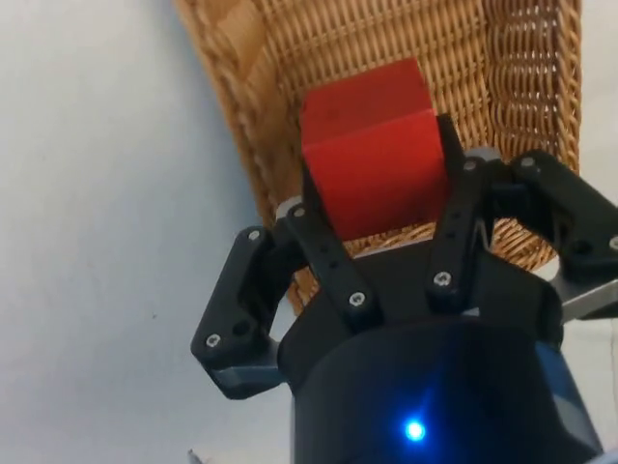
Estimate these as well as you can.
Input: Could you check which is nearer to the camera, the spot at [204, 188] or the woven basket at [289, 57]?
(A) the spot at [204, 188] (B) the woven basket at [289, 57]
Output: B
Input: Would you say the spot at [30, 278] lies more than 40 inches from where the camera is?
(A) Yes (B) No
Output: B
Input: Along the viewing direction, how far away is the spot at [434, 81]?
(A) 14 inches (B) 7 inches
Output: A
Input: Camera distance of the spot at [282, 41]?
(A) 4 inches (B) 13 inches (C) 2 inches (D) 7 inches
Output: B
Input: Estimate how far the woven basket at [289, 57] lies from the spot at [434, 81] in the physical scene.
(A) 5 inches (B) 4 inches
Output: B
